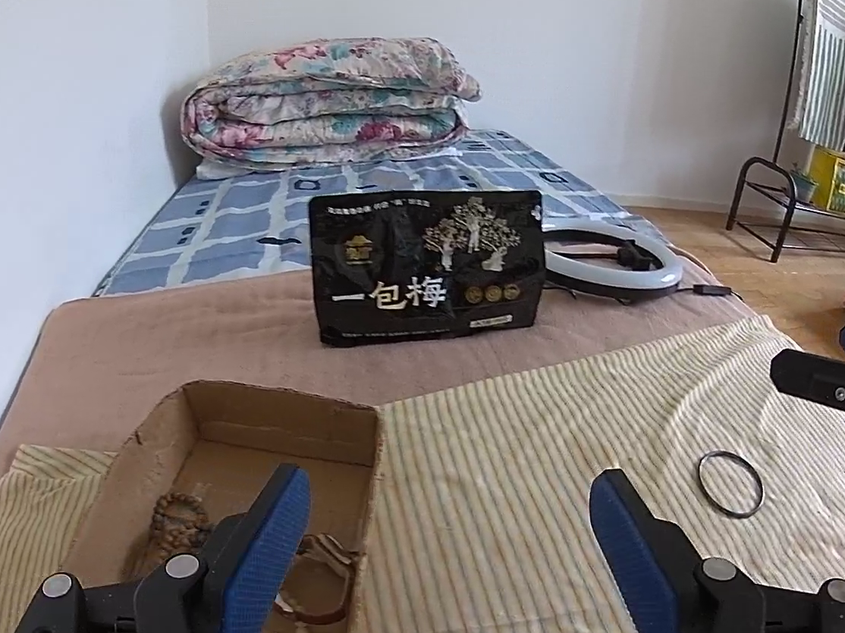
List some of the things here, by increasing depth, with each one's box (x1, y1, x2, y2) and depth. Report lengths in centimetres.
- brown leather bracelet: [275, 534, 358, 625]; 25.8 cm
- black snack bag: [309, 190, 545, 346]; 44.7 cm
- white ring light: [542, 219, 683, 299]; 54.0 cm
- folded floral quilt: [182, 38, 480, 170]; 99.7 cm

